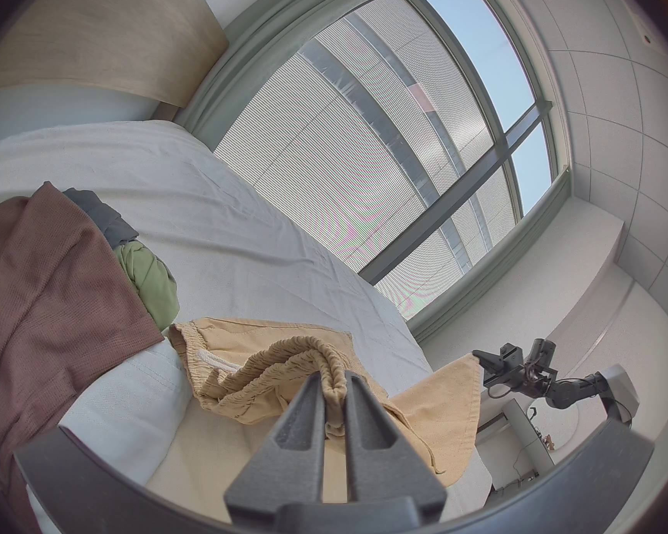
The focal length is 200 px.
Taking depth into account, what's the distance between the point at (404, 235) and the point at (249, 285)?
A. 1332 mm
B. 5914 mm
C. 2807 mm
A.
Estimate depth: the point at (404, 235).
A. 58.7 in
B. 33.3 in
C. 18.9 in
A.
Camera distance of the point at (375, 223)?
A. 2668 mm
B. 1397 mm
B.
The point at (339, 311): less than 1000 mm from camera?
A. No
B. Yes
B.
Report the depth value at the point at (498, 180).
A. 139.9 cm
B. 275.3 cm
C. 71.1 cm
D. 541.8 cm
A.
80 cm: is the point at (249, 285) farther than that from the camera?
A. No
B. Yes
A.
